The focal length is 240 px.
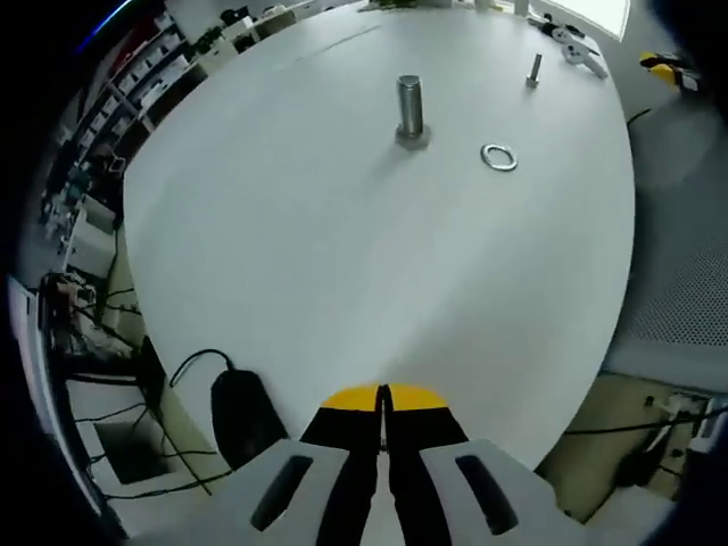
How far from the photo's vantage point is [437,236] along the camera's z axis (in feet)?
0.554

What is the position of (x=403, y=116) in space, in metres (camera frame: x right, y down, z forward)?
(0.019, -0.131, 0.165)

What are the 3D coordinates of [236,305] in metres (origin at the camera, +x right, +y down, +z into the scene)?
(-0.122, 0.024, 0.178)

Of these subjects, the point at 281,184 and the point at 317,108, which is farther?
the point at 317,108

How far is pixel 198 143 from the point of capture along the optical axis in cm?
27.8

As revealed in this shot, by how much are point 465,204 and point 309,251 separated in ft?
0.414

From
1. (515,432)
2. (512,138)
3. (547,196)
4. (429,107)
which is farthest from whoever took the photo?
(429,107)

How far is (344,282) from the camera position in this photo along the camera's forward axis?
0.555ft

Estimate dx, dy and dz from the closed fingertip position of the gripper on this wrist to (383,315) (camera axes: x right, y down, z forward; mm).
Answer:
(5, -25, 35)

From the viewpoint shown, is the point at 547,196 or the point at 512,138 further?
the point at 512,138

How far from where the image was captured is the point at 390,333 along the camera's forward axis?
6.10 inches

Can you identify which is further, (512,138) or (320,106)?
(320,106)

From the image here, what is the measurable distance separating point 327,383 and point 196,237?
0.704 ft

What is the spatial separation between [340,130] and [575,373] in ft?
1.008

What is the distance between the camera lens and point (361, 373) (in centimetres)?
15.1

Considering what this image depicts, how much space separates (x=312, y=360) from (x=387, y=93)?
0.292m

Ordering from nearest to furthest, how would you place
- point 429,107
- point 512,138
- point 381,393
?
point 381,393 < point 512,138 < point 429,107

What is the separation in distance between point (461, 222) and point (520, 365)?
11.2 cm

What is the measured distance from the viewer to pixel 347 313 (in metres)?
0.163

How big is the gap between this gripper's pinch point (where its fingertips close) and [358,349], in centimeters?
3.3

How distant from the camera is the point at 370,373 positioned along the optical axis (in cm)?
15.0

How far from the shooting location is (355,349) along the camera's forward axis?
0.510 feet

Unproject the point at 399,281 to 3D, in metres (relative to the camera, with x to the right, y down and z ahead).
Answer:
(0.014, 0.003, 0.164)

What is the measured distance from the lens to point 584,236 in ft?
0.492

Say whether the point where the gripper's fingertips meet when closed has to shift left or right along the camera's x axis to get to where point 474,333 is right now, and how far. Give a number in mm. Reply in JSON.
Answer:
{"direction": "right", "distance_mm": 65}

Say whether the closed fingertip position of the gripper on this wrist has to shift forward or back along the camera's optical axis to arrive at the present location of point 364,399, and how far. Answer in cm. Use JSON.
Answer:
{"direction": "back", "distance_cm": 3.3}

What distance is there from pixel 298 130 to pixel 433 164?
163mm
